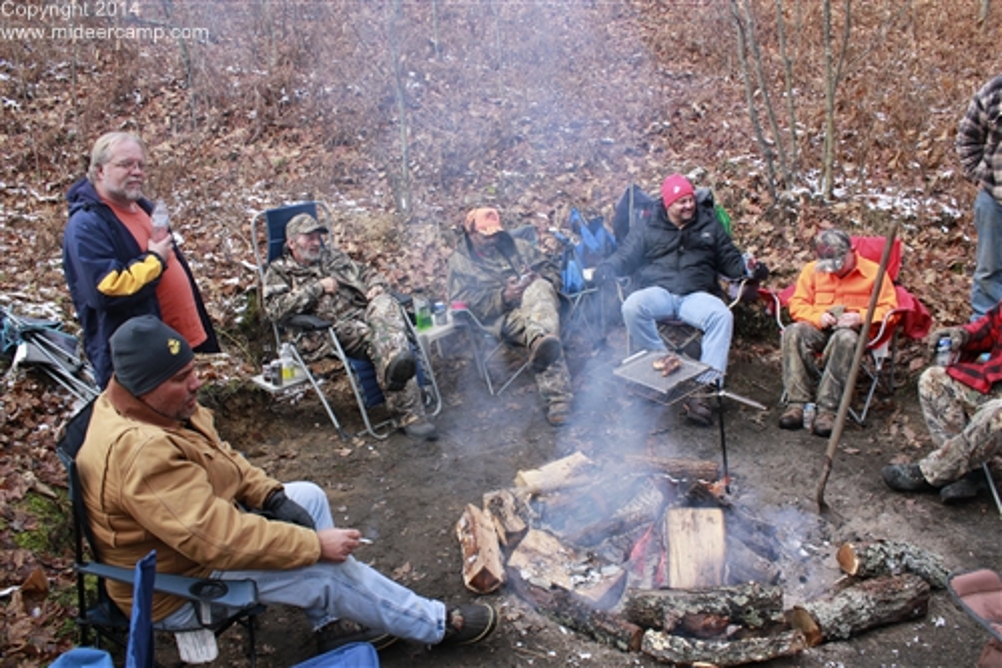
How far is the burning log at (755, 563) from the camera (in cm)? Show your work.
Edge pixels: (725, 570), (780, 570)
Actual span ≈ 25.1 cm
Span in pixels = 780 − 725 = 55 px
Focal length ≈ 720 px
Distance from the camera = focal length × actual span ÷ span in pixels = 720 × 25.1 ÷ 55 = 328.6 cm
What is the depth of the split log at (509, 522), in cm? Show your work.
Edge pixels: (506, 488), (506, 549)
Actual span ≈ 31.2 cm
Span in pixels = 549 − 488 = 61 px
Distance from the camera = focal length × actual span ÷ span in pixels = 720 × 31.2 ÷ 61 = 368.3 cm
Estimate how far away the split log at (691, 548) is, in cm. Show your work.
Edge pixels: (695, 507), (695, 589)
Actual span ≈ 36.8 cm
Span in pixels = 589 − 507 = 82 px
Distance from the camera = focal length × actual span ÷ span in pixels = 720 × 36.8 ÷ 82 = 323.1 cm
